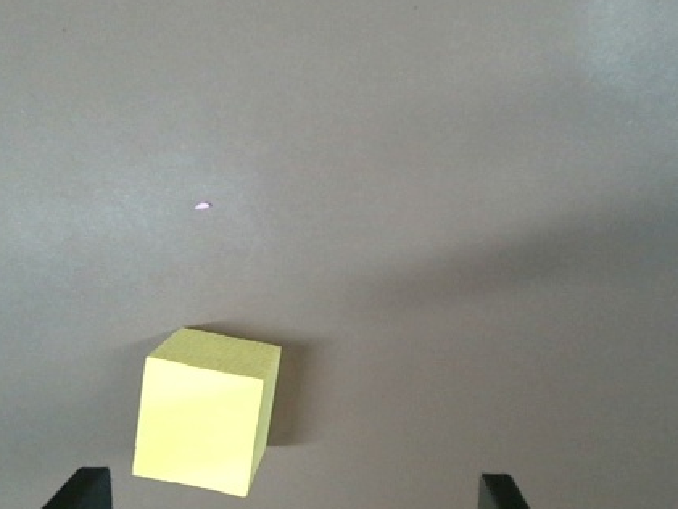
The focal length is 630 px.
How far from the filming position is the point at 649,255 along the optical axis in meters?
0.343

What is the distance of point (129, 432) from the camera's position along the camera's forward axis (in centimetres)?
37.4

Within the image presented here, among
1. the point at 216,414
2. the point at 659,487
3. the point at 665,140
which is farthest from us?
the point at 659,487

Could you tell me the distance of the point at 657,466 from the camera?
0.361 meters

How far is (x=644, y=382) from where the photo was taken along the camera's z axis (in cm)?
35.4

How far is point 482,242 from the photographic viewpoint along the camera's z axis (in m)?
0.347

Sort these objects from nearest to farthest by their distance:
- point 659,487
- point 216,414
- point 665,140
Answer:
1. point 216,414
2. point 665,140
3. point 659,487

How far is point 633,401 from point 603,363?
30 mm

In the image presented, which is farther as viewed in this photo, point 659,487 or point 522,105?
point 659,487

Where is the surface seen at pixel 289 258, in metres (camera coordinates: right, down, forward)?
(-0.028, 0.002, 0.353)

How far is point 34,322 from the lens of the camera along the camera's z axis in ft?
1.200

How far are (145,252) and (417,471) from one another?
205mm

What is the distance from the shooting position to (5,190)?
0.355 m

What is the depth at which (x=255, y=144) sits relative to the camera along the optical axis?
0.345 m

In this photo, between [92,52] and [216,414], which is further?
[92,52]

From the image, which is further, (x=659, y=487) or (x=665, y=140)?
(x=659, y=487)

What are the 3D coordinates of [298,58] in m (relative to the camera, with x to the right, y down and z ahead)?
(-0.022, -0.105, 0.337)

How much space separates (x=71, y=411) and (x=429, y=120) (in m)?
0.271

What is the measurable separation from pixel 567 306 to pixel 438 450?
112 millimetres

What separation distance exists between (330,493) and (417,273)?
0.474 feet

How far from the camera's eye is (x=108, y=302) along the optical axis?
362 millimetres

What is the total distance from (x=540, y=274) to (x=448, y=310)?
0.178 ft

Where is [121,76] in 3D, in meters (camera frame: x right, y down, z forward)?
(-0.119, -0.097, 0.342)
